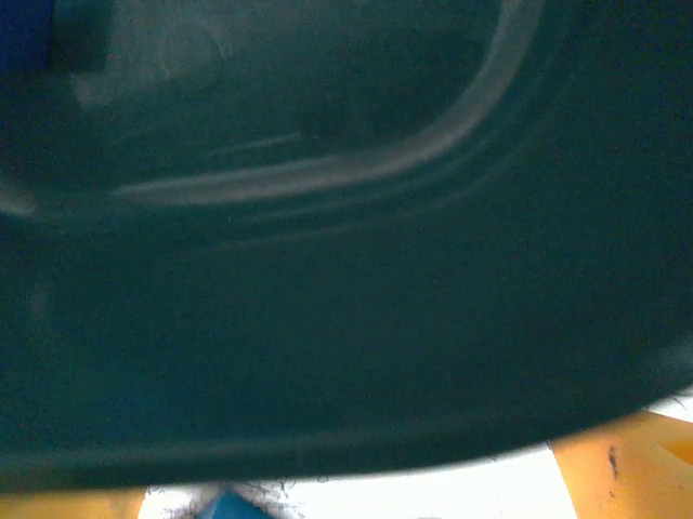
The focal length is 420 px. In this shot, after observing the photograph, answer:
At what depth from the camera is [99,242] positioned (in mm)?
78

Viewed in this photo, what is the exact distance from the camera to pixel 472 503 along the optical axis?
127 millimetres

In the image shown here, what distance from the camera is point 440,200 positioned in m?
0.07

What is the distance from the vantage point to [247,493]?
0.444 ft

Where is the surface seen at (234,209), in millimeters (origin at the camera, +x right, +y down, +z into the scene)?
(-20, -9, 75)

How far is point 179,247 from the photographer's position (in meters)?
0.08

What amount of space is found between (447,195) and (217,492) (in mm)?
125

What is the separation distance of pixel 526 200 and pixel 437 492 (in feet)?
0.33

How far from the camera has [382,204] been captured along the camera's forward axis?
71 mm

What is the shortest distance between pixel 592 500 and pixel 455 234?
0.190 ft

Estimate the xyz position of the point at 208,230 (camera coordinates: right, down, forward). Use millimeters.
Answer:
(-25, -5, 75)

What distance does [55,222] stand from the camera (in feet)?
0.26

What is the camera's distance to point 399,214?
7.0cm
